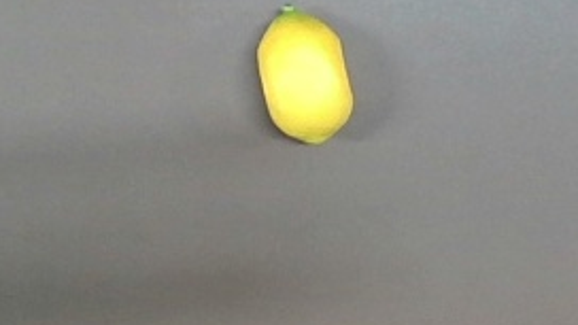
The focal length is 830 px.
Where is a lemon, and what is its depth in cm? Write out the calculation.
Location: (304, 77)
Edge pixels: (289, 8), (319, 143)
Apparent size = sqrt((319 - 289)^2 + (143 - 8)^2) = 138 px
True size ≈ 9.1 cm
Distance = focal length * true size / apparent size = 830 * 9.1 / 138 = 54.7 cm
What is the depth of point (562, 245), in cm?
61.5
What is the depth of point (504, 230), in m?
0.612
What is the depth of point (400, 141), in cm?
59.5
